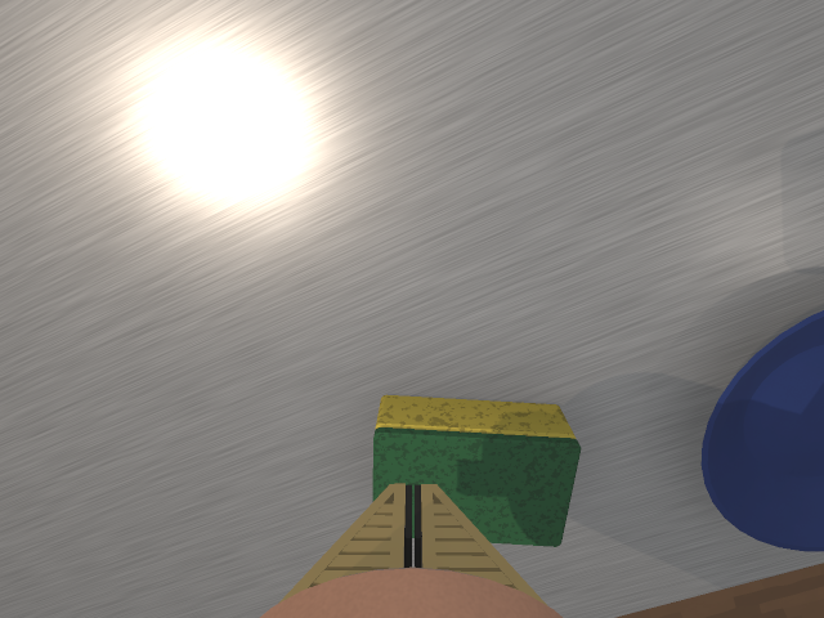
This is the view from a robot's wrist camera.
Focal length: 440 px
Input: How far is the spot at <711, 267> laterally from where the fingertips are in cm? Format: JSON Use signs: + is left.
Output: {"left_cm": -13.8}
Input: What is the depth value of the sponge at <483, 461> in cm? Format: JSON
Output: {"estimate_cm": 20.0}
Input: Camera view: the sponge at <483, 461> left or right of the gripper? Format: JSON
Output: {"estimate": "right"}
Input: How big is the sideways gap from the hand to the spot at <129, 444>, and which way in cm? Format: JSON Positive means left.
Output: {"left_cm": 16.1}
